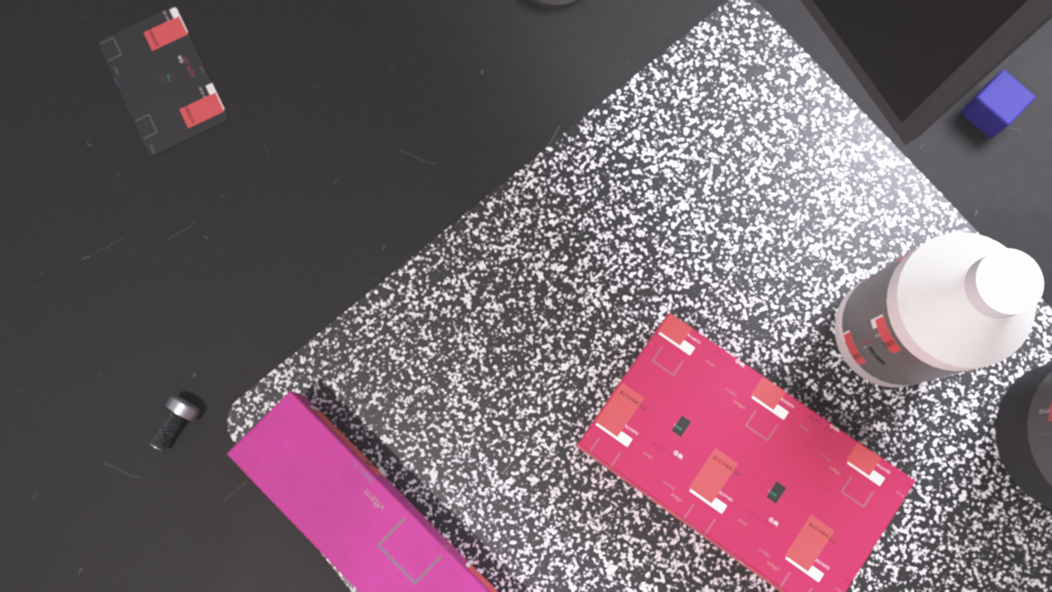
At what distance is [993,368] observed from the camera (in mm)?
600

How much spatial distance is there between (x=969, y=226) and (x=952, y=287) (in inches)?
6.33

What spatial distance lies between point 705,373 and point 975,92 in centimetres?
25.7

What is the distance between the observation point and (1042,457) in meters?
0.541

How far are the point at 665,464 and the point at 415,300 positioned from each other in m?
0.178

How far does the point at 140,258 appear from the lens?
0.617 meters

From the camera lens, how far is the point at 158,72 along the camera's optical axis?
637 mm

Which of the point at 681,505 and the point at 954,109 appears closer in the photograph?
the point at 681,505

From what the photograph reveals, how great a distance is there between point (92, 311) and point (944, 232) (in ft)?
1.704

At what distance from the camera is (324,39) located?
0.641 meters

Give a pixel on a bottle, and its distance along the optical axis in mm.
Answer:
(939, 311), 481 mm

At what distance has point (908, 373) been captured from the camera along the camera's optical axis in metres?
0.543

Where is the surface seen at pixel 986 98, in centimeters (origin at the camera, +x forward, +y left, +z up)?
(60.4, -27.5, 11.8)

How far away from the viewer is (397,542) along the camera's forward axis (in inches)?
21.56

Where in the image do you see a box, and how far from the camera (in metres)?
(745, 463), 0.555 metres

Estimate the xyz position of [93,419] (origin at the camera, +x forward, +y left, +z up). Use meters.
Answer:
(0.600, 0.257, -0.073)

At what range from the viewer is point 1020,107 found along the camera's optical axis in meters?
0.602

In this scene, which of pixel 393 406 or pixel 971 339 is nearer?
pixel 971 339

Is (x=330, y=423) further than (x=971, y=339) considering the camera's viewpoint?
Yes
